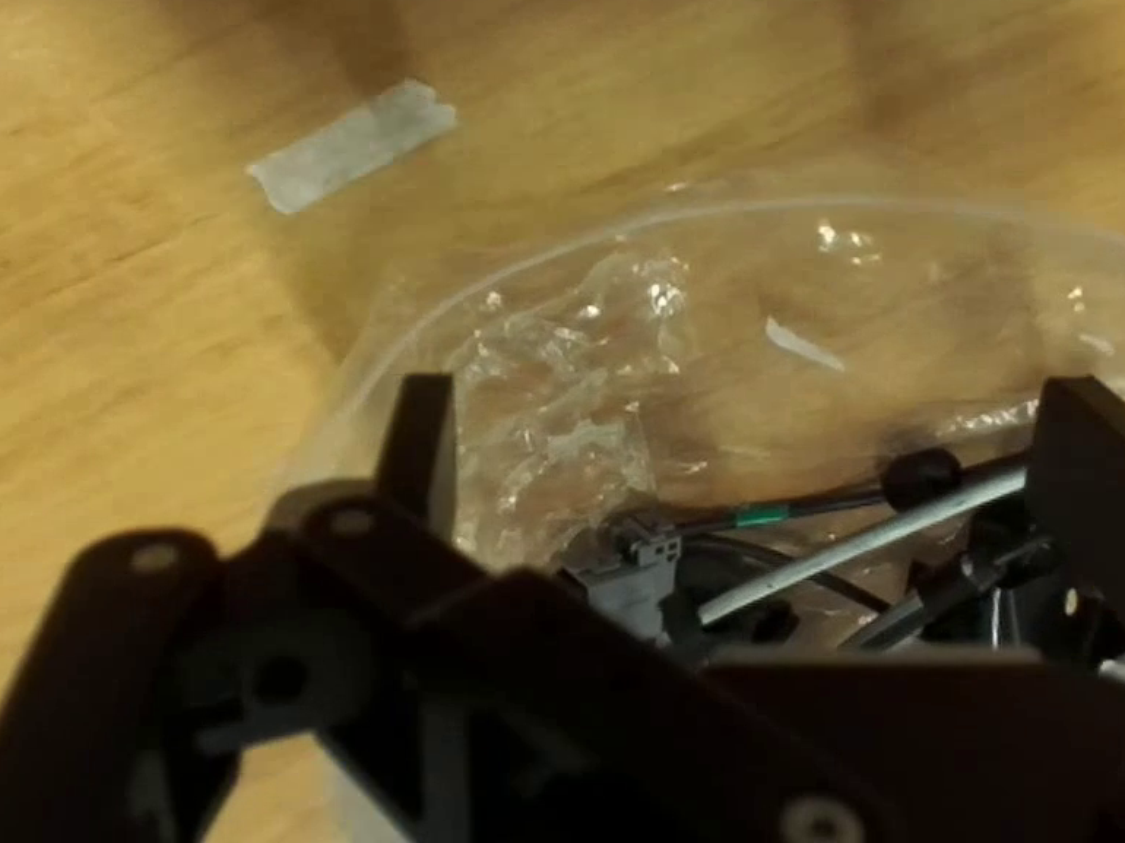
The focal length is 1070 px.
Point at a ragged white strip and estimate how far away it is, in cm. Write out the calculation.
Pixel: (403, 117)
Edge pixels: (266, 194), (437, 99)
Size in the image = √((437 − 266)² + (194 − 99)²) = 196 px
Physical size ≈ 4.0 cm
Depth = focal length × physical size ÷ size in the image = 1070 × 4.0 ÷ 196 = 21.8 cm
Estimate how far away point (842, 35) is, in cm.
20.9
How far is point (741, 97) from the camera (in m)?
0.215
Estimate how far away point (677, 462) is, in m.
0.278
